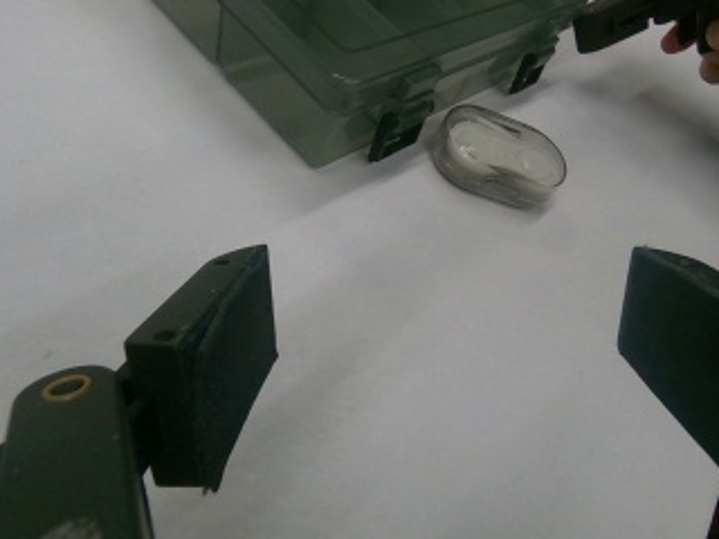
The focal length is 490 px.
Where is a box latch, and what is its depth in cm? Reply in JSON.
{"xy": [410, 111], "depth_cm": 19.2}
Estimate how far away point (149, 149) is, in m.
0.172
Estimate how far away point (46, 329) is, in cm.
13.1
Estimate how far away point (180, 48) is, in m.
0.204
